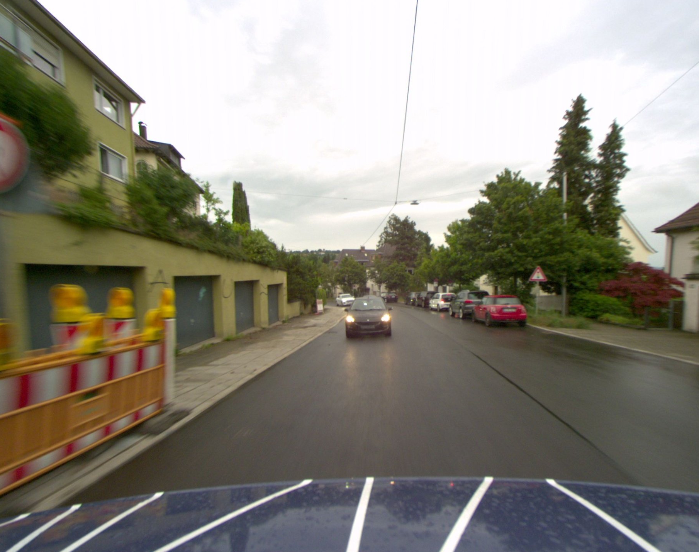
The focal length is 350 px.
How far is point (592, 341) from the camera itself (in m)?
11.0

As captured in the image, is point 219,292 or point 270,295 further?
point 270,295

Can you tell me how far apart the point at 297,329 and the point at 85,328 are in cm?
1004

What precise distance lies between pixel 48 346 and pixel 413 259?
200 feet

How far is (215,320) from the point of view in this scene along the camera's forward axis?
39.9 feet

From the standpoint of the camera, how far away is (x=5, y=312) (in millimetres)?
5328

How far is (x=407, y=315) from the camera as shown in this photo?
78.3 ft

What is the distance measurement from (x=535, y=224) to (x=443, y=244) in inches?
802

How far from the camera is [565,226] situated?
1738 cm

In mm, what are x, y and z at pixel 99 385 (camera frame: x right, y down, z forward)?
(-2378, 1052, 3435)

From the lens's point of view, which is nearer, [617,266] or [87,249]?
[87,249]

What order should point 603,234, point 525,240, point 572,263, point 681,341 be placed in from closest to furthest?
point 681,341
point 525,240
point 572,263
point 603,234

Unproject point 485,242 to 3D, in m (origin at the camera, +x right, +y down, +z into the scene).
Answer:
(7.75, -1.85, 19.67)

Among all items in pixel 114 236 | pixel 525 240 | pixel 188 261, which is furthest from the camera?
pixel 525 240

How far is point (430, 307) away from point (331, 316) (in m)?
10.0

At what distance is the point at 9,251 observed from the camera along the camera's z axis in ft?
17.8

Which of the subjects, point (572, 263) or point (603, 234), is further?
point (603, 234)

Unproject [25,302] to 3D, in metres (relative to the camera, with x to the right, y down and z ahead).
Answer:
(-5.15, 0.44, 5.93)

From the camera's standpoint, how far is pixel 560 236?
59.6 ft

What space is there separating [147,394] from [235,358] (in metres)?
5.49

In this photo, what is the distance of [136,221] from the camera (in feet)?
26.4

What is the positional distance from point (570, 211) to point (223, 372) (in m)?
22.5

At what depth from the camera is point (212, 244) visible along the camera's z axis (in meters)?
12.0
